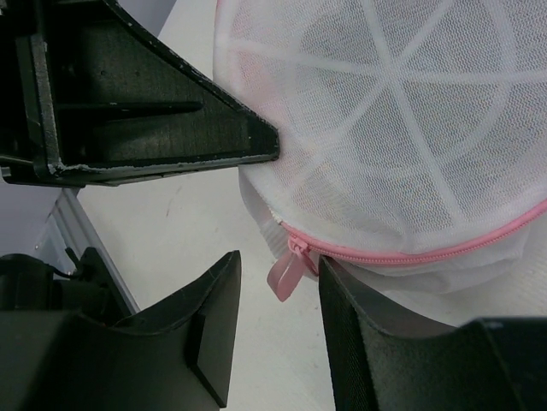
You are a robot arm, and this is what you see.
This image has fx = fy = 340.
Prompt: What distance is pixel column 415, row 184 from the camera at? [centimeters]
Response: 12.1 centimeters.

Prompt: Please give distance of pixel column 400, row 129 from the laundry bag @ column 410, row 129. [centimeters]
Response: 0.4 centimeters.

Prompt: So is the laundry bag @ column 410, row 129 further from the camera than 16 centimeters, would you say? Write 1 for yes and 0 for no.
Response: 0

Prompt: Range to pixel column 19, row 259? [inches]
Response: 14.4 inches.

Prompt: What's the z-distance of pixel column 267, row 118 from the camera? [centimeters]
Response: 14.0 centimeters.

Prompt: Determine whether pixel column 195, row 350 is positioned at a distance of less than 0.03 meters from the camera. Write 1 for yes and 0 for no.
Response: 0

